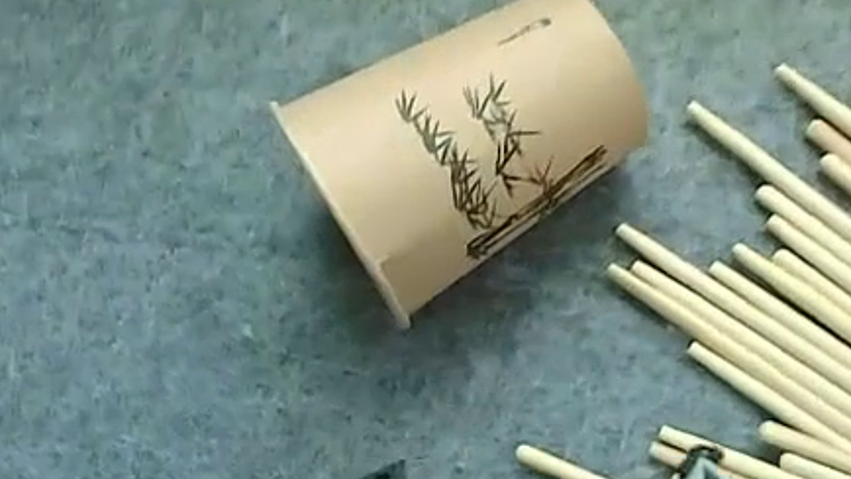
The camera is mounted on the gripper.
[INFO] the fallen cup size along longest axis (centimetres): 9
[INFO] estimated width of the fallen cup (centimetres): 6
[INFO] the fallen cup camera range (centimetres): 23
